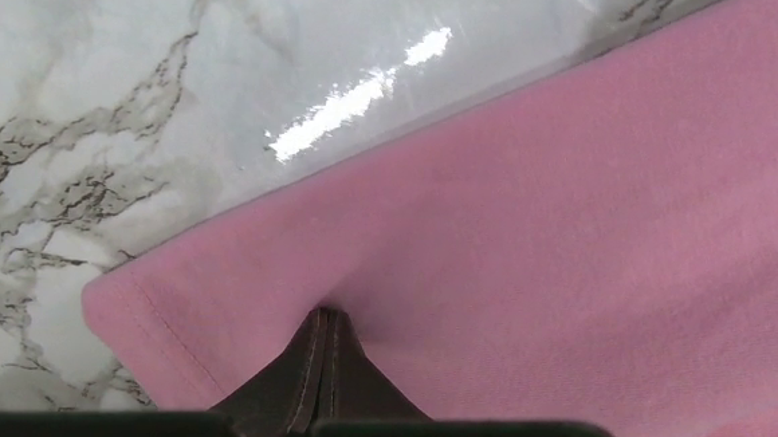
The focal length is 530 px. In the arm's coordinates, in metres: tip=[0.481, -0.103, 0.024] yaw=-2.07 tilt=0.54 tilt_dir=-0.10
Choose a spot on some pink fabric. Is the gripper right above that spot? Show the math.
Pink fabric: at (556, 254)
Where the gripper would land: (332, 319)
Error right in the image ≈ 0.058 m
Error up in the image ≈ 0.026 m
Image right, in the arm's axes = (cos(yaw), sin(yaw)) = (cos(-2.07), sin(-2.07)) = (-0.479, -0.878)
Image up, in the arm's axes = (-sin(yaw), cos(yaw)) = (0.878, -0.479)
Move = error right · image right + error up · image up = 0.058 · (-0.479, -0.878) + 0.026 · (0.878, -0.479) = (-0.005, -0.063) m
New position = tip + move = (0.481, -0.103) + (-0.005, -0.063) = (0.476, -0.166) m
Length of the move = √((-0.005)² + (-0.063)²) = 0.063 m
Lined up (within 0.02 m)? 0.063 ≥ 0.02, so no
